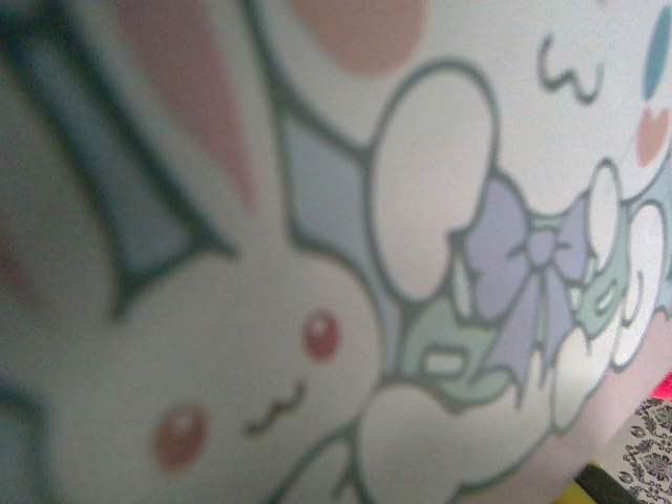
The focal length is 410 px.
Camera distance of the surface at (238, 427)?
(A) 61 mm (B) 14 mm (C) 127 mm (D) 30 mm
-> (D)
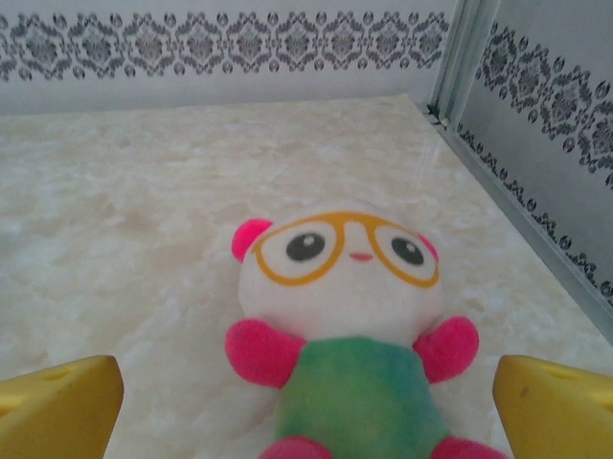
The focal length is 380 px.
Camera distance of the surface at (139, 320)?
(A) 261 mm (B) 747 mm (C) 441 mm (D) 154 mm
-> (A)
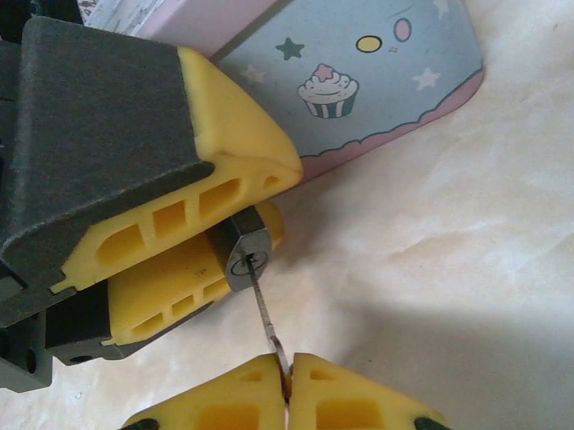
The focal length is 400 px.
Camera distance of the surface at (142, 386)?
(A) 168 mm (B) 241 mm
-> (A)
